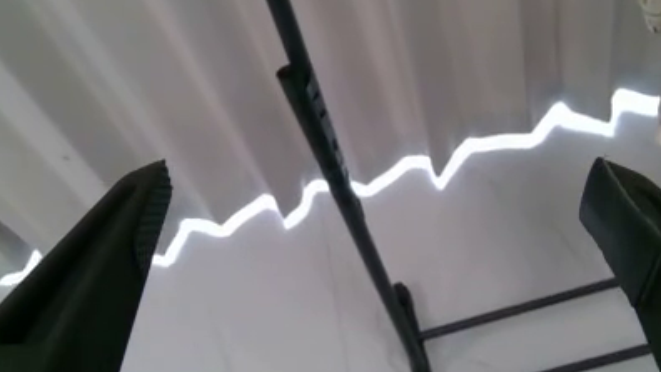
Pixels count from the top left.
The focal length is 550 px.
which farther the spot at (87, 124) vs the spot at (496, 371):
The spot at (87, 124)
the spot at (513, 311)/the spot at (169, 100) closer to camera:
The spot at (513, 311)
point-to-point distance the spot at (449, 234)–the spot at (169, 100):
0.7 metres
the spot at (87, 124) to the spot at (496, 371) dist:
1.0 metres
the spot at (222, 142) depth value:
1.4 metres
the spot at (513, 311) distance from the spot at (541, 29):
0.6 metres
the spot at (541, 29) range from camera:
1.2 metres
